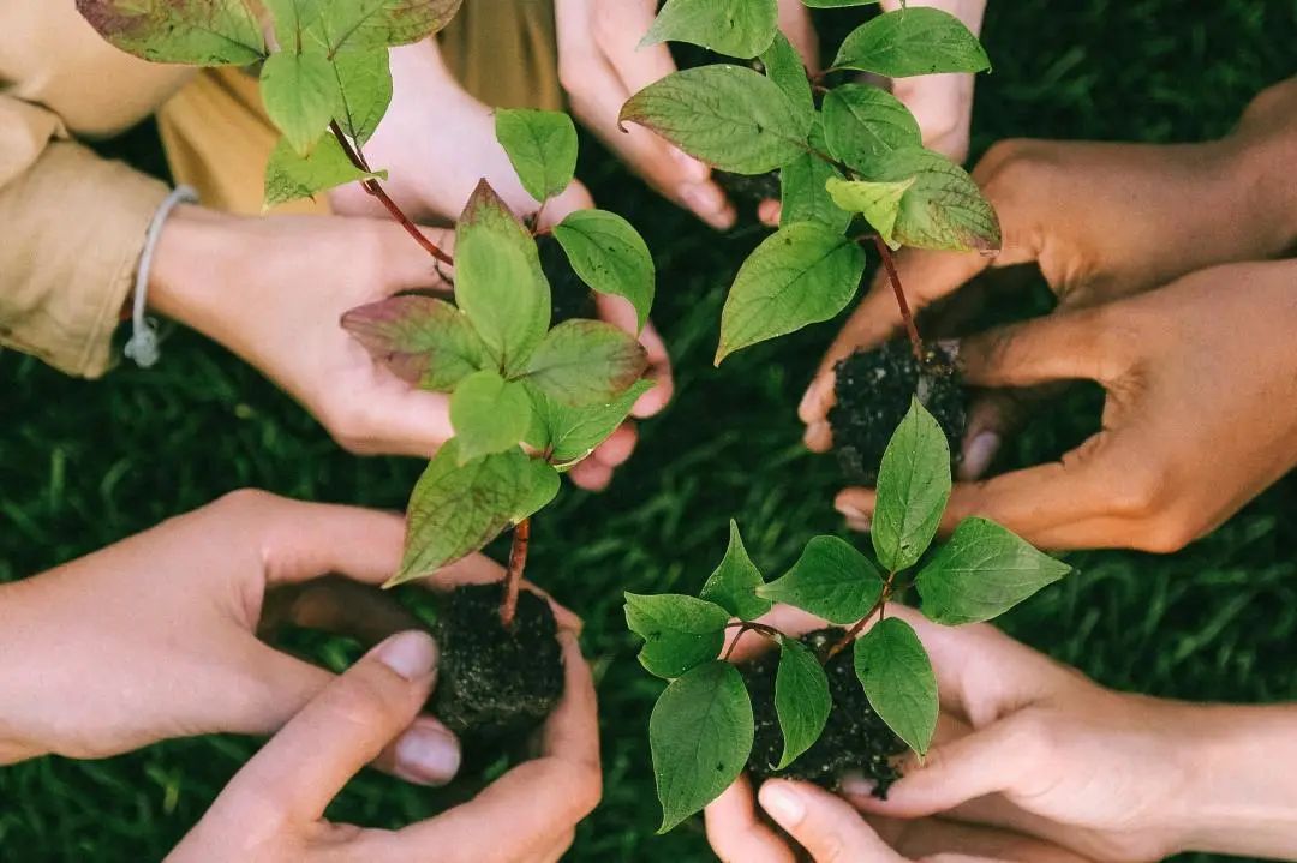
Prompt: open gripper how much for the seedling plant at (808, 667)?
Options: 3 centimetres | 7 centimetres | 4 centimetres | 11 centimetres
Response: 11 centimetres

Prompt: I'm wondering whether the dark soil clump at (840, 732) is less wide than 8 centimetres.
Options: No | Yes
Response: Yes

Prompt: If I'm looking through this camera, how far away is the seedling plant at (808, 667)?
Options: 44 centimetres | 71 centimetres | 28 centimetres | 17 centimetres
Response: 44 centimetres

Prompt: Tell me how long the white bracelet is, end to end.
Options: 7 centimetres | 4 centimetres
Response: 7 centimetres

